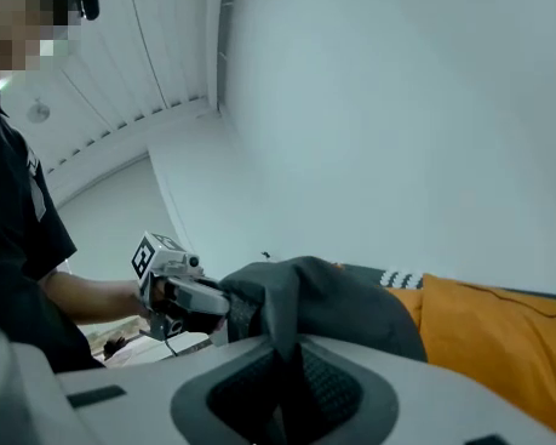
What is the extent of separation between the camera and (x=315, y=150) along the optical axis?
895mm

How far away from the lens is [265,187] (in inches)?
69.70

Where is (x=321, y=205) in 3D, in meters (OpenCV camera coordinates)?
(0.241, -0.096, 1.001)

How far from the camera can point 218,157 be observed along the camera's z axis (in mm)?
2168

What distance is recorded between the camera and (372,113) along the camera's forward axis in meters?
0.524

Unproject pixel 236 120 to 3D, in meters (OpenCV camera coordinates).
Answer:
(-0.452, -1.112, 1.891)

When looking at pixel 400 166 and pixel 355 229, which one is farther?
pixel 355 229

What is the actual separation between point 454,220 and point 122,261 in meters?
2.869

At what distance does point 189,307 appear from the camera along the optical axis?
22.0cm

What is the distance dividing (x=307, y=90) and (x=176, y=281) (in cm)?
92.2

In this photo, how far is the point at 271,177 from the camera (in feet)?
5.062

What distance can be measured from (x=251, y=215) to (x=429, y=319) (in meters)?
2.002

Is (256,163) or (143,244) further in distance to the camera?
(256,163)

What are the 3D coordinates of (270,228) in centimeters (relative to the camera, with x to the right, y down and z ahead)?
(-8.2, 6.8, 207.6)

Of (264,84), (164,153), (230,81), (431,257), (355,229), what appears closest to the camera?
(431,257)

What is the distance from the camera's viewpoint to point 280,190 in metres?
1.462

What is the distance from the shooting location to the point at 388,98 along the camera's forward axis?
451 millimetres

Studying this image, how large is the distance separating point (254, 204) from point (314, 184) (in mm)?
1290

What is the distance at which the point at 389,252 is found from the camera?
0.661 metres

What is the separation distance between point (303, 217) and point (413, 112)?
3.000 feet

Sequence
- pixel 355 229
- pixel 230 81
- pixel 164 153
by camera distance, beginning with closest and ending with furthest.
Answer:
1. pixel 355 229
2. pixel 230 81
3. pixel 164 153

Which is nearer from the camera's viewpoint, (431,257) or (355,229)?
(431,257)

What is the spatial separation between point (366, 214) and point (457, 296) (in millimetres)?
480
